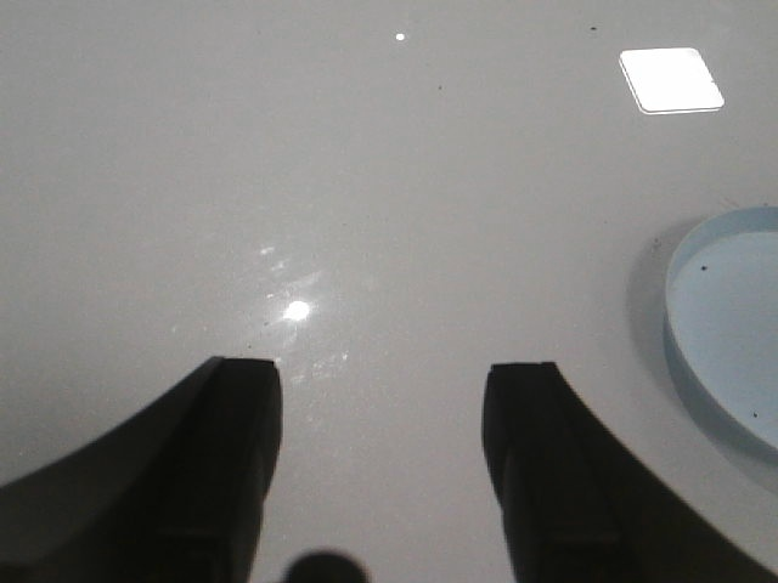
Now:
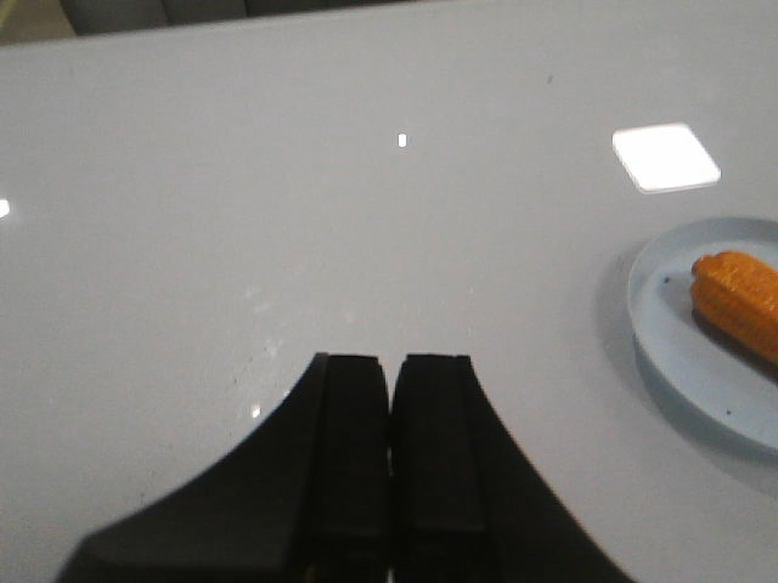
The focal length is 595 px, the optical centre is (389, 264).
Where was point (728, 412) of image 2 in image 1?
[754, 414]
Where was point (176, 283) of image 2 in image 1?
[185, 230]
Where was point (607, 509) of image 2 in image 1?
hidden
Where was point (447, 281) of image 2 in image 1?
[475, 250]
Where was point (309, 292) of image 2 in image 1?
[328, 251]
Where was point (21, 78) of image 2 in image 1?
out of view
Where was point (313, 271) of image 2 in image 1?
[332, 227]
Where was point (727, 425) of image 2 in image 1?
[753, 434]
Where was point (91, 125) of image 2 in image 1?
[84, 30]
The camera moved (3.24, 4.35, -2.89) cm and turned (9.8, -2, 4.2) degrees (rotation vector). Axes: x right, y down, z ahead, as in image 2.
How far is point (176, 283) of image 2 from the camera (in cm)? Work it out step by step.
Same point in image 1: (185, 230)
Lens distortion: small
Without the rotation = (185, 230) rotated by (-9.8, 2, -4.2) degrees = (208, 346)
Disparity in y = 346 - 283 = 63 px
Pixels from centre = 346 - 264 = 82 px
Depth = (focal length * move down - pixels from centre * move ahead) / disparity = (595 * 4.35 - 82 * (-2.89)) / 63 = (2588.25 - (-236.98)) / 63 = 2825.23 / 63 = 44.8 cm
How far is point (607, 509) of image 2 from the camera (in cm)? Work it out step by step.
Same point in image 1: hidden, so can't triangulate
Estimated depth: about 32.5 cm
